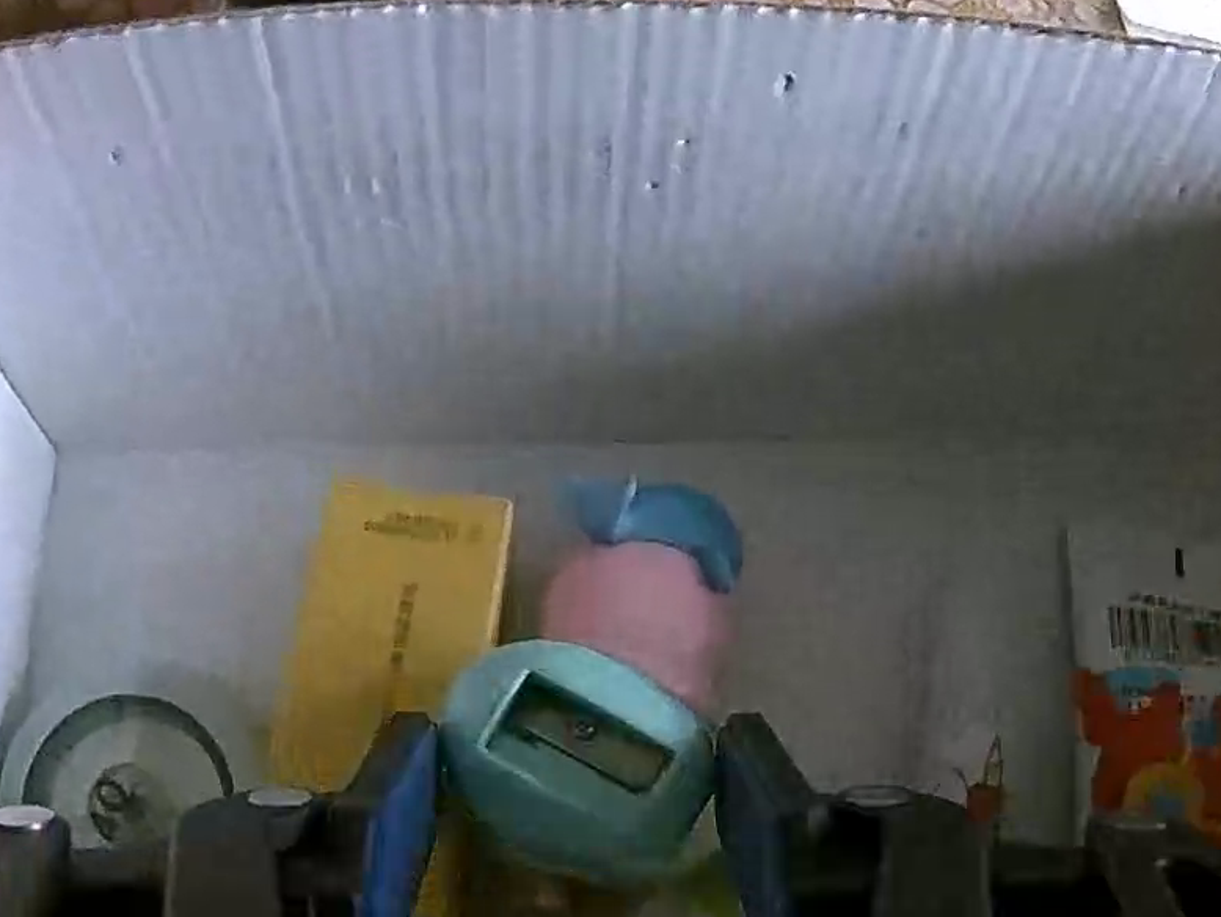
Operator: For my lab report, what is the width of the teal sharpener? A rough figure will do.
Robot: 3 cm
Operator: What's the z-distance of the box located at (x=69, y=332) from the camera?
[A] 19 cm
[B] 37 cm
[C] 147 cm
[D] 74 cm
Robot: A
